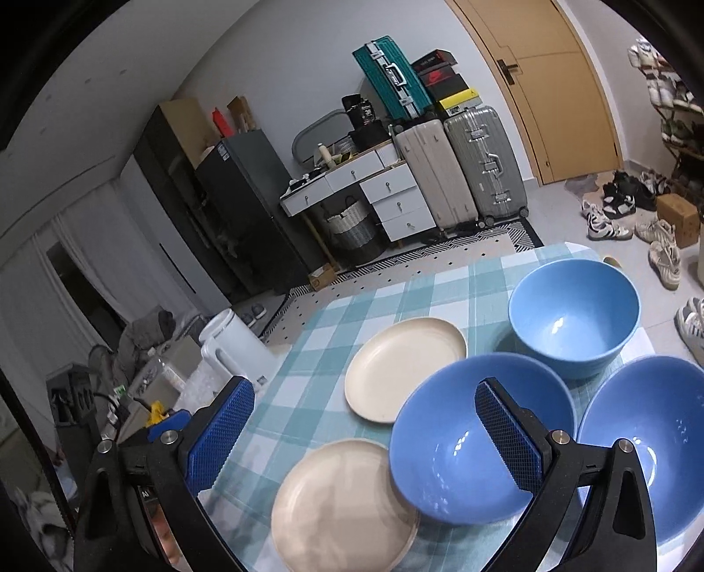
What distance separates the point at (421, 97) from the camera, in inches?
Somewhere near 53.9in.
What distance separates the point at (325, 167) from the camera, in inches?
Somewhere near 75.0in.
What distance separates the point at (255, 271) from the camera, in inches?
Somewhere near 108.7in.
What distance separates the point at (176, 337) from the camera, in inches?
Somewhere near 57.9in.
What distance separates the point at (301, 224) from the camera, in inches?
Somewhere near 93.1in.
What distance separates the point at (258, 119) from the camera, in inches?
Somewhere near 80.8in.
